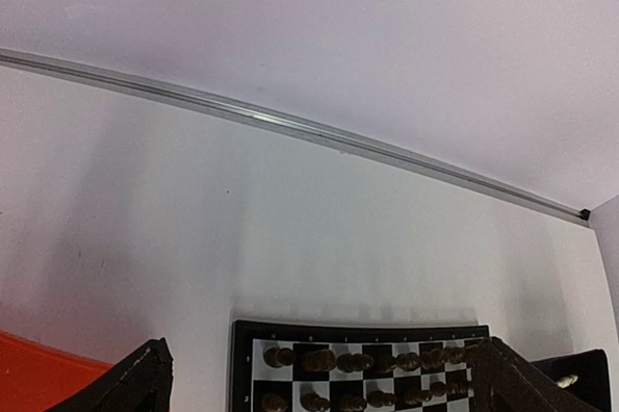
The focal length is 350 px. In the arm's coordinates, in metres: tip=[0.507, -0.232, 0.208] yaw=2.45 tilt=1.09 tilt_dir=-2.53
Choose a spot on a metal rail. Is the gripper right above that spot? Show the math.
Metal rail: pixel (312, 129)
Where the gripper would land: (210, 374)
Error right in the image ≈ 0.082 m
Error up in the image ≈ 0.280 m
Image right, in the arm's axes = (cos(yaw), sin(yaw)) = (cos(2.45), sin(2.45)) = (-0.770, 0.638)
Image up, in the arm's axes = (-sin(yaw), cos(yaw)) = (-0.638, -0.770)
Move = error right × image right + error up × image up = 0.082 × (-0.770, 0.638) + 0.280 × (-0.638, -0.770) = (-0.242, -0.163) m
Goal = tip + move = (0.507, -0.232) + (-0.242, -0.163) = (0.265, -0.395) m
Length of the move = √((-0.242)² + (-0.163)²) = 0.292 m
Lined up (within 0.02 m)? 0.292 ≥ 0.02, so no
